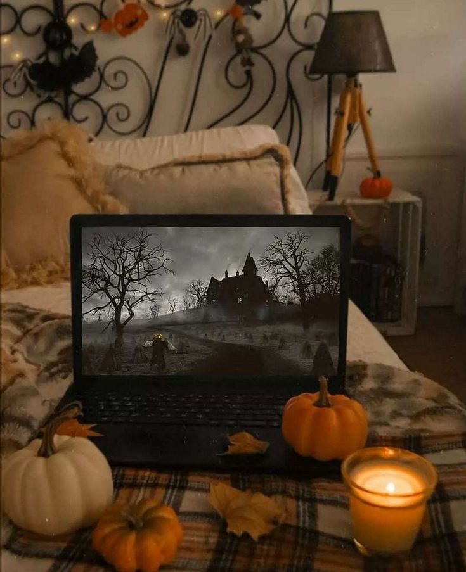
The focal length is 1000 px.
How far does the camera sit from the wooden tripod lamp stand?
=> 2.15 m
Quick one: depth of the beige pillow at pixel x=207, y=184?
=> 1.85 m
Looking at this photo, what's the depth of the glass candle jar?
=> 1.04 m
